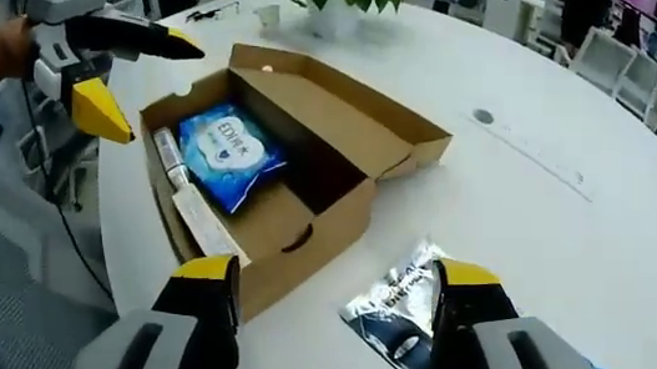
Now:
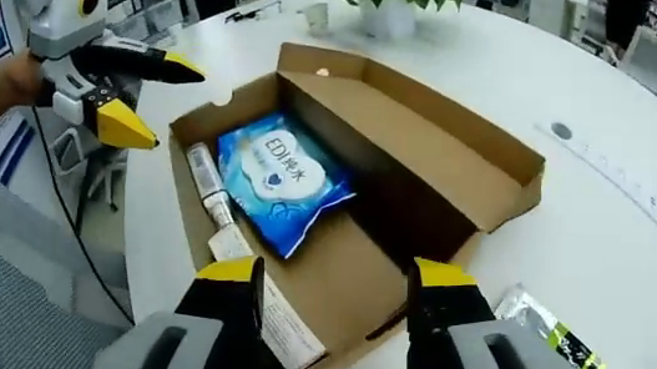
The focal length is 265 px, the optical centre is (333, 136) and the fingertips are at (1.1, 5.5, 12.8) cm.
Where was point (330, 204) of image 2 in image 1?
[266, 170]
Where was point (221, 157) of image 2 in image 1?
[181, 139]
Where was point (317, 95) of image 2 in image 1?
[260, 88]
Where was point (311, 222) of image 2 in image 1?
[251, 184]
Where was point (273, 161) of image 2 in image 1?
[224, 140]
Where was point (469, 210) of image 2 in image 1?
[362, 163]
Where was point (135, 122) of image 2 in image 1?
[110, 107]
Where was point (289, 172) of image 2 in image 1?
[236, 148]
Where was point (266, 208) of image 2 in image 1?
[217, 177]
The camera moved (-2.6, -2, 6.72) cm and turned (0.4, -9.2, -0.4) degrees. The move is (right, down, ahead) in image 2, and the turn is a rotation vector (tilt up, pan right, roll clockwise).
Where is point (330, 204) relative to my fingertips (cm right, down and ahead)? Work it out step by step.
In image 1: (266, 170)
Lens distortion: small
Corrected for the turn = (266, 170) rotated by (-0.4, 9.2, 0.4) degrees = (310, 171)
Shift in y = 171 - 204 = -33 px
Pixels from centre = 171 - 136 = 35 px
Depth = (focal length × move down - pixels from centre × move ahead) / shift = (265 × (-2) - 35 × 6.72) / (-33) = (-530 - 235.2) / (-33) = -765.2 / (-33) = 23.2 cm
Right of the camera ≈ -0.3 cm
Down from the camera ≈ 6.1 cm
Offset = (right, down, depth) - fingertips = (-0.3, 6.1, 23.2) - (1.1, 5.5, 12.8) = (-1.4, 0.6, 10.4) cm
Would the fingertips close on that exact spot? no
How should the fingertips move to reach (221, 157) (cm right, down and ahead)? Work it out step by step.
In image 1: (181, 139)
Lens distortion: too large to triangulate
Depth ≈ 29.4 cm
Right of the camera ≈ -13.4 cm
Down from the camera ≈ 2.6 cm
Offset = (right, down, depth) - fingertips = (-13.4, 2.6, 29.4) - (1.1, 5.5, 12.8) = (-14.5, -2.9, 16.6) cm
Would the fingertips close on that exact spot? no
